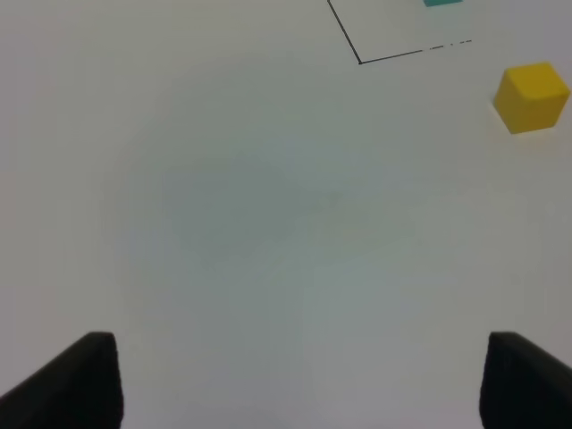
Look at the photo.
The picture puts the yellow cube located at 532,97 at a depth of 0.439 m.
Looking at point 444,132 and point 15,331, the camera sits closer to point 15,331.
Point 288,372 lies at roughly 0.328 m from the camera.
Point 15,331 and point 376,408 are 0.229 m apart.
Of point 213,365 and point 291,47, the one sitting further away is point 291,47.
